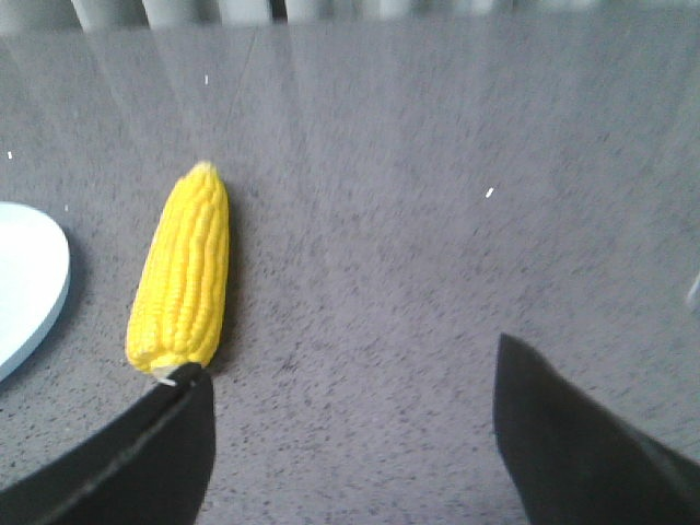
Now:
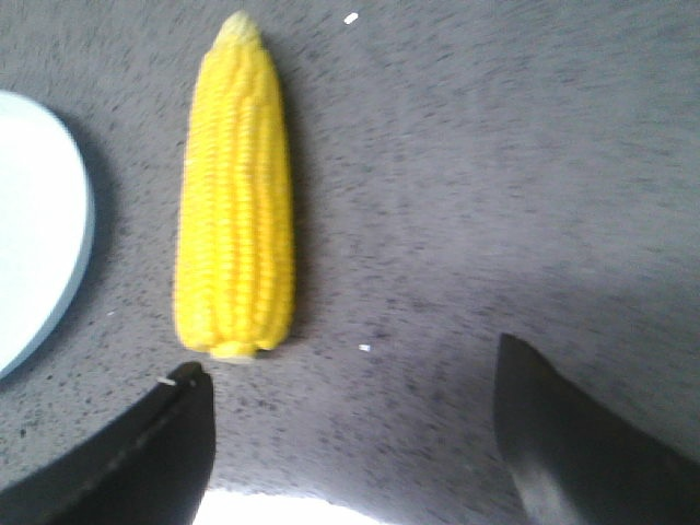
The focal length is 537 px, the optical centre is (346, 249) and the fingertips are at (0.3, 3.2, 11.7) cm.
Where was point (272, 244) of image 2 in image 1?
[210, 289]
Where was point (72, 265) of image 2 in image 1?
[45, 316]
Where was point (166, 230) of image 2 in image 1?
[124, 301]
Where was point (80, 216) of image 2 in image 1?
[59, 281]
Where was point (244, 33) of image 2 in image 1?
[209, 170]
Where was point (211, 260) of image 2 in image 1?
[162, 293]
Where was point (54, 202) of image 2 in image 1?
[37, 278]
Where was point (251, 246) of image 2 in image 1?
[194, 286]
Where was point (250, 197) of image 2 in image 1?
[198, 257]
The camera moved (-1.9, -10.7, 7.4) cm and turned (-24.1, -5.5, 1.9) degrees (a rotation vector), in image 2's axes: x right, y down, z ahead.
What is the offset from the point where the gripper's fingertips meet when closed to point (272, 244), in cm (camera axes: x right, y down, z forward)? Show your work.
In image 1: (210, 289)
Lens distortion: small
With the camera's turn undone = (210, 289) rotated by (24.1, 5.5, -1.9) degrees = (256, 61)
Disparity in y = 61 − 244 = -183 px
Pixels from centre = 61 − 249 = -188 px
Depth = (focal length × move down − pixels from centre × move ahead) ÷ disparity = (537 × (-10.7) − (-188) × 7.4) ÷ (-183) = (-5745.9 − (-1391.2)) ÷ (-183) = -4354.7 ÷ (-183) = 23.8 cm
Right of the camera = (x − centre x) × depth ÷ focal length = (272 − 346) × 23.8 ÷ 537 = -3.3 cm
Down from the camera = (y − centre y) × depth ÷ focal length = (244 − 249) × 23.8 ÷ 537 = -0.2 cm
From the fingertips = (right, down, depth) − fingertips = (-3.3, -0.2, 23.8) − (0.3, 3.2, 11.7) = (-3.6, -3.4, 12.1) cm
Would closing now pinch that exact spot? no
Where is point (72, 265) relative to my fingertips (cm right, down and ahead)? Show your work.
In image 1: (45, 316)
Lens distortion: small
With the camera's turn undone = (45, 316) rotated by (24.1, 5.5, -1.9) degrees = (100, 96)
Disparity in y = 96 − 265 = -169 px
Pixels from centre = 96 − 249 = -153 px
Depth = (focal length × move down − pixels from centre × move ahead) ÷ disparity = (537 × (-10.7) − (-153) × 7.4) ÷ (-169) = (-5745.9 − (-1132.2)) ÷ (-169) = -4613.7 ÷ (-169) = 27.3 cm
Right of the camera = (x − centre x) × depth ÷ focal length = (72 − 346) × 27.3 ÷ 537 = -13.9 cm
Down from the camera = (y − centre y) × depth ÷ focal length = (265 − 249) × 27.3 ÷ 537 = 0.8 cm
From the fingertips = (right, down, depth) − fingertips = (-13.9, 0.8, 27.3) − (0.3, 3.2, 11.7) = (-14.2, -2.4, 15.6) cm
Would closing now pinch that exact spot? no
